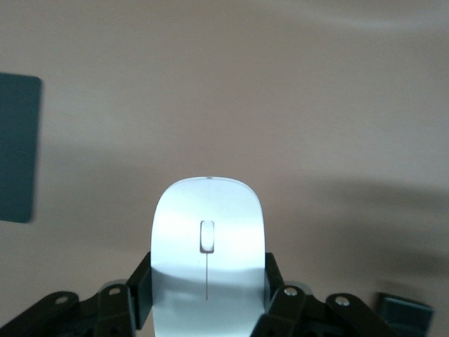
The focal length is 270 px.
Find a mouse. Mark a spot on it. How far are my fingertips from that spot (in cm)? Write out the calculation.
Where the fingertips would meet: pixel (209, 274), depth ≈ 16.4 cm
Mouse: pixel (208, 258), depth ≈ 14.1 cm
Ahead = object depth − fingertip depth = 14.1 − 16.4 = -2.3 cm
Right of the fingertips ≈ 0.1 cm
Down from the fingertips ≈ -1.7 cm
Total distance = √(ahead² + right² + down²) = √((-2.3)² + 0.1² + (-1.7)²) = 2.9 cm
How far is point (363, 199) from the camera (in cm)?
38.2
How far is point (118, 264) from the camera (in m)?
0.390
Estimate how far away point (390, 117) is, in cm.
37.4
